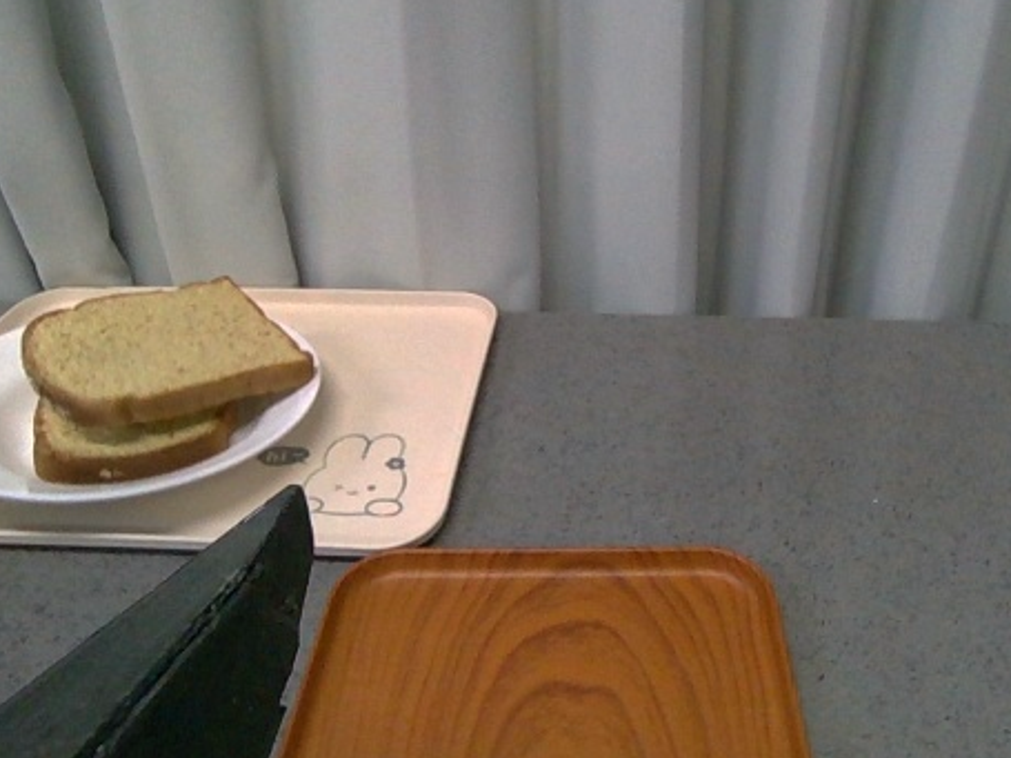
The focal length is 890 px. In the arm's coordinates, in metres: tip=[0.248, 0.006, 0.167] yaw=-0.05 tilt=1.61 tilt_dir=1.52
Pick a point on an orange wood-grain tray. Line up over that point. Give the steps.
Orange wood-grain tray: pixel (492, 687)
Where the gripper would land: below the image
Error right in the image ≈ -0.057 m
Error up in the image ≈ 0.194 m
Image right, in the arm's axes = (cos(yaw), sin(yaw)) = (cos(-0.05), sin(-0.05)) = (0.999, -0.050)
Image up, in the arm's axes = (-sin(yaw), cos(yaw)) = (0.050, 0.999)
Move = error right × image right + error up × image up = -0.057 × (0.999, -0.050) + 0.194 × (0.050, 0.999) = (-0.047, 0.197) m
Target = tip + move = (0.248, 0.006) + (-0.047, 0.197) = (0.201, 0.203) m
Distance to move = √((-0.047)² + 0.197²) = 0.203 m
Already lined up (within 0.02 m)? 0.203 ≥ 0.02, so no
